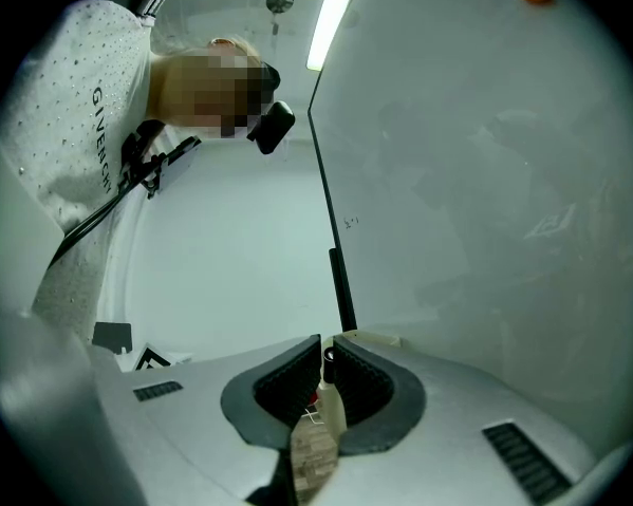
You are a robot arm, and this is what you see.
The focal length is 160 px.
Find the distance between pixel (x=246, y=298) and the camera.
1.47 m

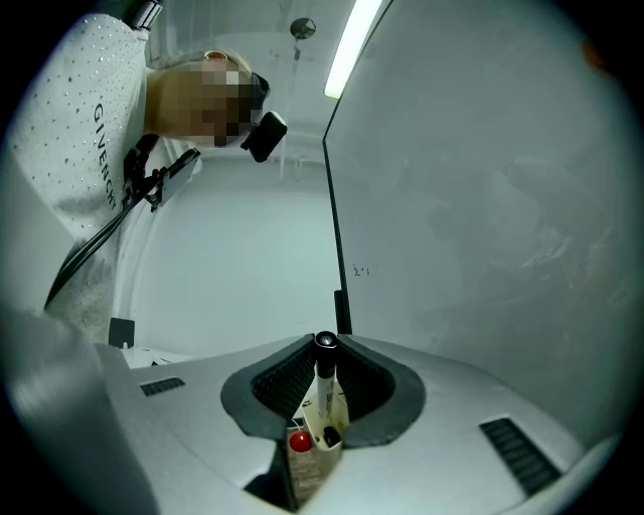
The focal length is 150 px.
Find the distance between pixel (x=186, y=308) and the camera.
1.22 m

